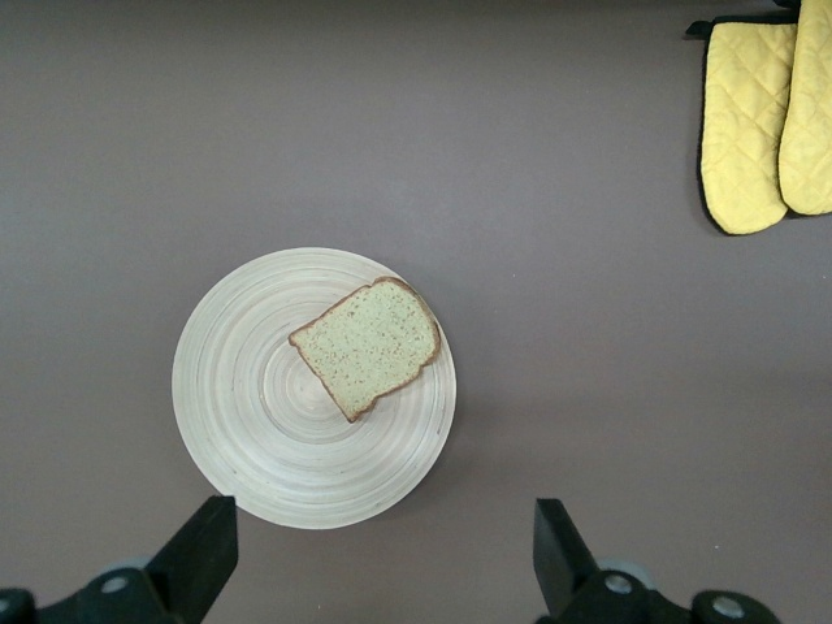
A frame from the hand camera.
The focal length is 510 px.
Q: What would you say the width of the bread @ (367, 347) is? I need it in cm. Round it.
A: I'd say 14 cm.
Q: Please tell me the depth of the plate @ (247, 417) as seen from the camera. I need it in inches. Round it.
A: Maybe 22 in.
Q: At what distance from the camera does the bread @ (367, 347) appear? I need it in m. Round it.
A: I'd say 0.52 m.
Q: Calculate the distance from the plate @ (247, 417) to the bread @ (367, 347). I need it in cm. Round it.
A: Close to 16 cm.
